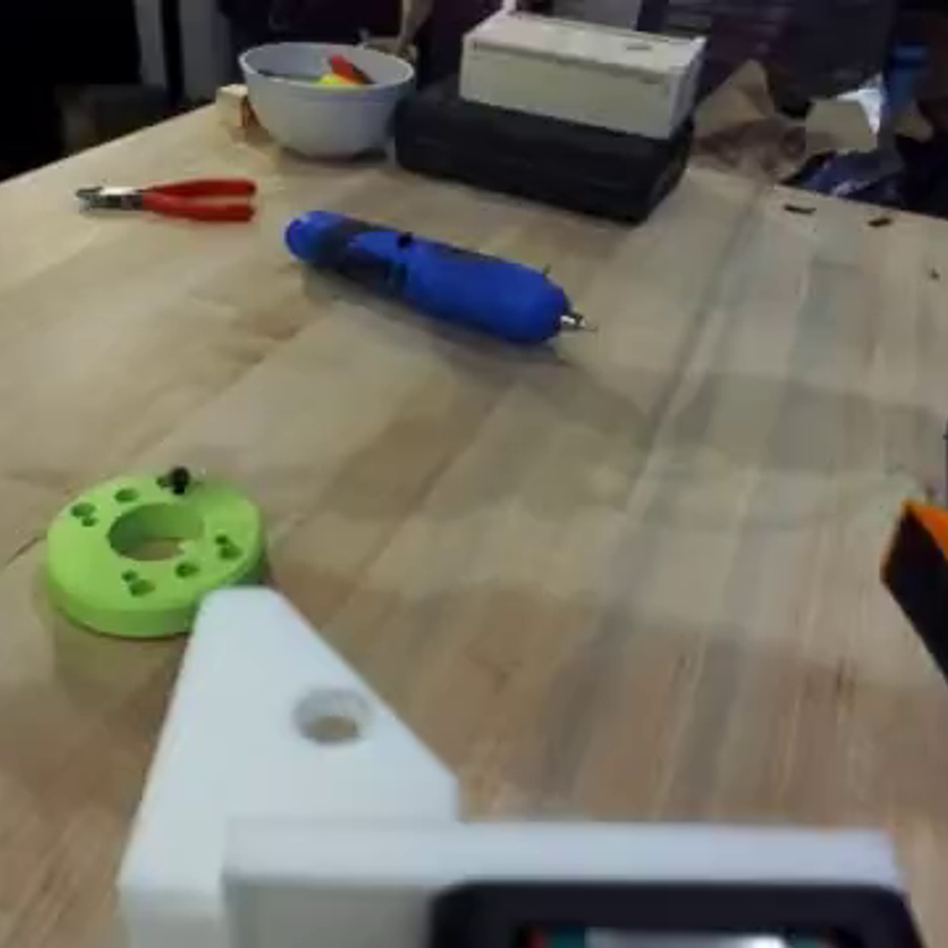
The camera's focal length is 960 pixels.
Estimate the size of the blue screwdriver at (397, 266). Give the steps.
Physical size: about 20.8 cm
Edges: (288, 233), (583, 323)
Size in pixels = sqrt((583 - 288)^2 + (323 - 233)^2) = 308 px
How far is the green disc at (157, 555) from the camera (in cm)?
37.7
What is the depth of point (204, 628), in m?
0.14
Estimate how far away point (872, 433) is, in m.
0.56
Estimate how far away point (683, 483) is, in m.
0.50
